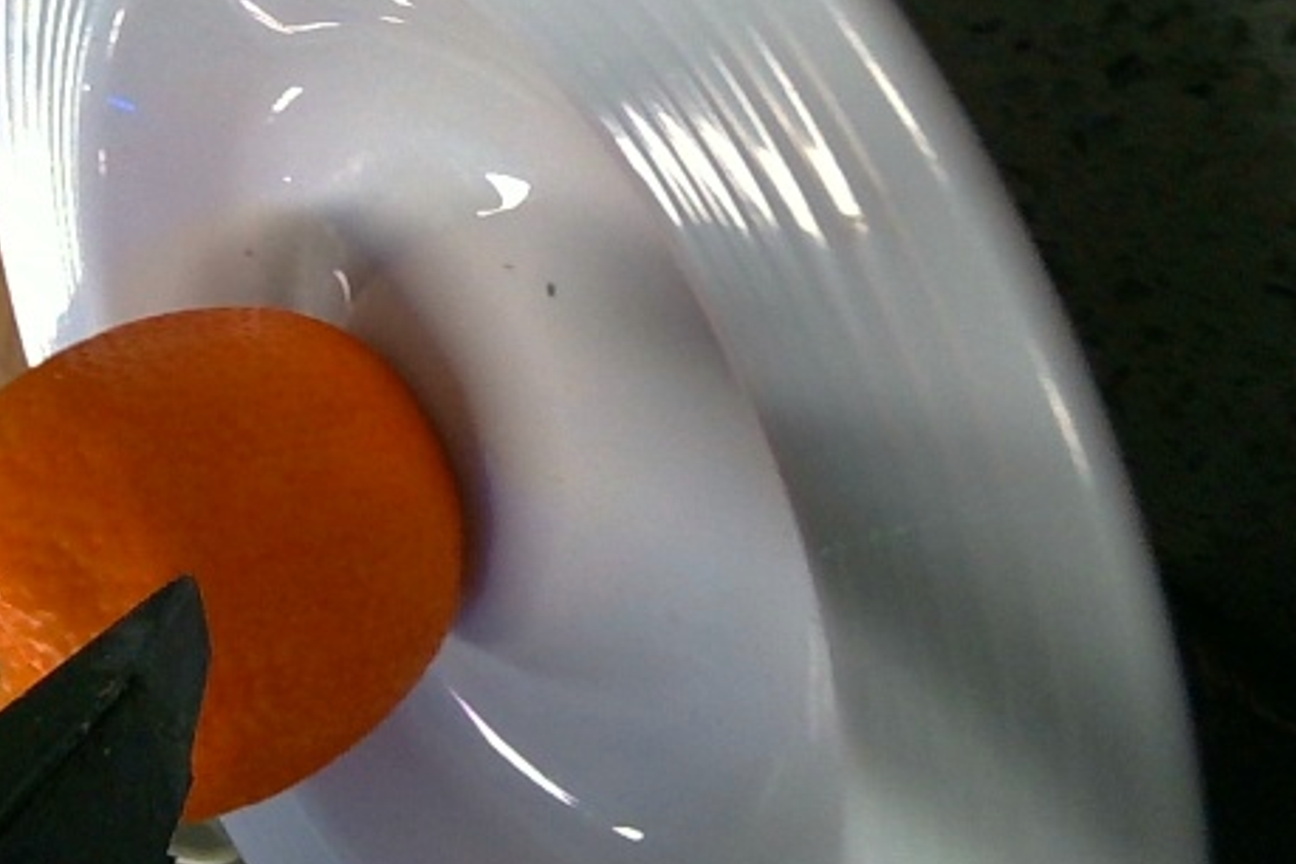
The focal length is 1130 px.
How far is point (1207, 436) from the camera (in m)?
0.087
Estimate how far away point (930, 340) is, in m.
0.064
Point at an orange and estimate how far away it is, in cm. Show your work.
Location: (235, 450)
Opposite edges: (101, 333), (302, 775)
Size in the image = √((302 − 101)² + (775 − 333)²) = 486 px
Real size ≈ 6.4 cm
Depth = focal length × real size ÷ size in the image = 1130 × 6.4 ÷ 486 = 14.9 cm
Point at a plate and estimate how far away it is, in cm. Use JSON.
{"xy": [413, 15], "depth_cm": 12.3}
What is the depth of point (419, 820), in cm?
18.3
